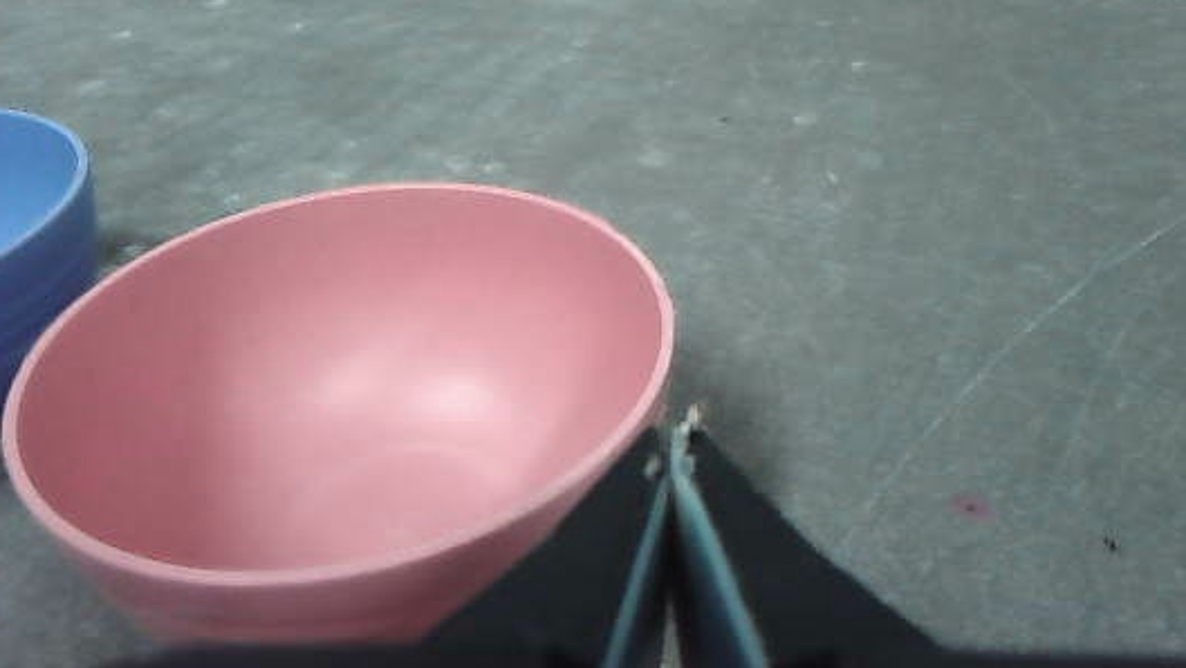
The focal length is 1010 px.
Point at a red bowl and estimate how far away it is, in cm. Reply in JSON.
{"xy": [319, 415], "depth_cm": 30.5}
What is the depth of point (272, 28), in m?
0.647
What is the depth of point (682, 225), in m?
0.435
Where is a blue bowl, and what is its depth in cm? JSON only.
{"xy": [14, 171], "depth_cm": 35.5}
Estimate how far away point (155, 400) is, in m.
0.269
